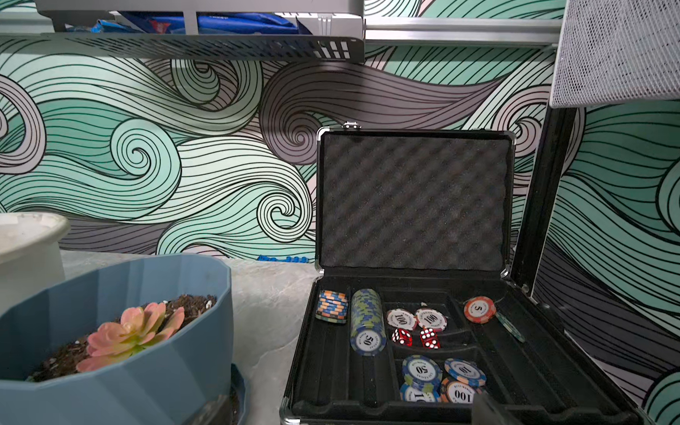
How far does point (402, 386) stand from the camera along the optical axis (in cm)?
25.0

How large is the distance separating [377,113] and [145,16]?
34.8cm

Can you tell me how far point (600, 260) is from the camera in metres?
0.358

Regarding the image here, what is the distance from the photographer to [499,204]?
40.5 cm

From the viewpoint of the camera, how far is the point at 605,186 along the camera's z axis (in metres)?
0.356

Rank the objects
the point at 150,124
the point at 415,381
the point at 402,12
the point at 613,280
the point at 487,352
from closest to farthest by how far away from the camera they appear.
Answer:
the point at 415,381, the point at 487,352, the point at 613,280, the point at 402,12, the point at 150,124

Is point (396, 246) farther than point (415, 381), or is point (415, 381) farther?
point (396, 246)

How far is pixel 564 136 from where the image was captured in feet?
1.343

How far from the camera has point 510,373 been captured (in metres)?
0.265

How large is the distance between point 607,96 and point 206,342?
1.461 ft

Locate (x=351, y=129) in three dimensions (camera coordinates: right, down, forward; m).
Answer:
(0.018, -0.119, 0.392)

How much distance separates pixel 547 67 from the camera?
0.434 metres

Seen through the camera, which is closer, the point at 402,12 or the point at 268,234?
the point at 402,12

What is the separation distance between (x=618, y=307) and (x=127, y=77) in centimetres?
83.7

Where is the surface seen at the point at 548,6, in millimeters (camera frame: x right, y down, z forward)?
(341, -314, 407)

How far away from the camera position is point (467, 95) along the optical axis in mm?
454

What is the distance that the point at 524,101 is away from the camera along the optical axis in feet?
1.481

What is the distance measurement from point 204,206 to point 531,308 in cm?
59.2

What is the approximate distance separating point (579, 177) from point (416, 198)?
0.263m

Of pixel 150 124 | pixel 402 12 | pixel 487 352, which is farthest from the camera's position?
pixel 150 124

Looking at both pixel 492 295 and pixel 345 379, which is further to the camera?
pixel 492 295

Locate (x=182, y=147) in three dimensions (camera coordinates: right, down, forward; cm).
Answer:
(-30.7, -11.8, 50.9)

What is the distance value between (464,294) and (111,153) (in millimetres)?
691
